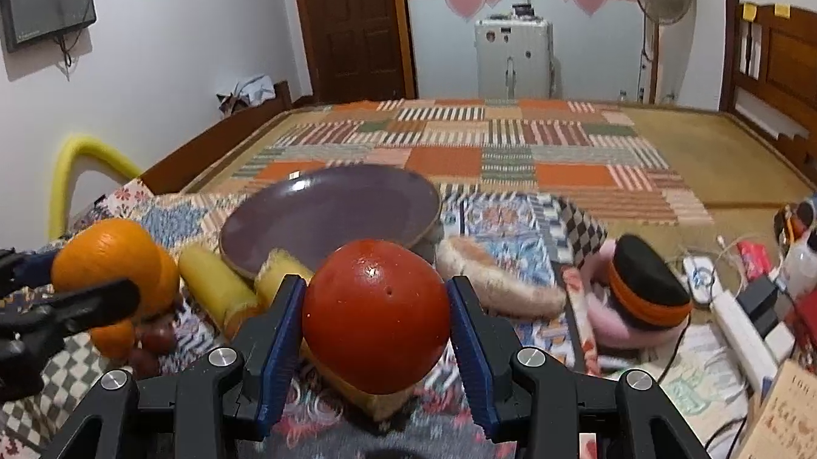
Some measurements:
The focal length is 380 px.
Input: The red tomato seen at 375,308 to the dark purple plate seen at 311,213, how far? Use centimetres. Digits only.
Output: 26.6
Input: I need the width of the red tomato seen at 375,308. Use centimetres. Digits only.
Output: 4.5
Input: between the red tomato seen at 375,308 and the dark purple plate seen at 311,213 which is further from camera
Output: dark purple plate
